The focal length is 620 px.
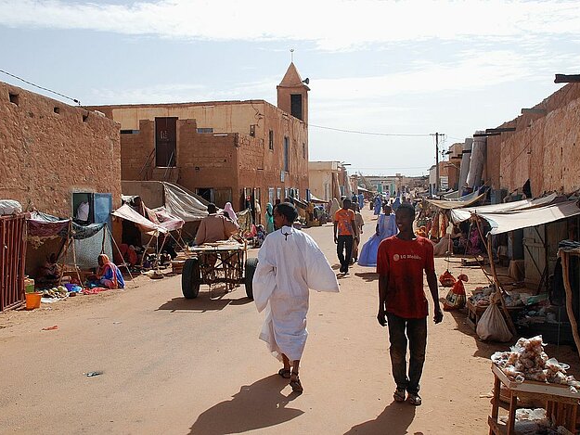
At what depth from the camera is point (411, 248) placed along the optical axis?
561 centimetres

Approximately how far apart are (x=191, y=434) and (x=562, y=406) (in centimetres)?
284

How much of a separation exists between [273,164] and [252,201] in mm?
5763

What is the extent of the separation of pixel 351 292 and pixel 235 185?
13.4 m

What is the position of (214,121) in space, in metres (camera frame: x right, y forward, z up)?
(-3.84, 31.64, 4.93)

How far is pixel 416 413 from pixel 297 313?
4.93ft

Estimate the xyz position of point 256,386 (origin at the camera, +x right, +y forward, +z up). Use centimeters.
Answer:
(-33, 612, -167)

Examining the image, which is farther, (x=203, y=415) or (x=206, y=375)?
(x=206, y=375)

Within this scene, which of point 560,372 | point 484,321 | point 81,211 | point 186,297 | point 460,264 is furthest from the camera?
point 460,264

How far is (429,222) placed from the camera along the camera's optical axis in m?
27.2

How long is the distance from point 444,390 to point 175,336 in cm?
387

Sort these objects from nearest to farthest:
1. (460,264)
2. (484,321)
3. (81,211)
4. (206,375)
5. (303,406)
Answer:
(303,406) → (206,375) → (484,321) → (81,211) → (460,264)

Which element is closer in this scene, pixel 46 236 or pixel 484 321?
pixel 484 321

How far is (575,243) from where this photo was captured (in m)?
5.14

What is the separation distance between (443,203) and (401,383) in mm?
12274

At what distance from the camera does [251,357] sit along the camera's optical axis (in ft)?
23.7

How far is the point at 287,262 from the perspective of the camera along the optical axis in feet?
20.4

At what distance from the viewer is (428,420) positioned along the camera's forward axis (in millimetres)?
5185

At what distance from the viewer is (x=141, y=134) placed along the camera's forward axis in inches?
979

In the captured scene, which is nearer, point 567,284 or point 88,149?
point 567,284

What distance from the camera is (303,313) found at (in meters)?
6.26

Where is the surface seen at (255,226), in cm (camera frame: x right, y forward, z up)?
(-137, 2467, -37)

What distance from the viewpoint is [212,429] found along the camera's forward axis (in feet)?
16.2
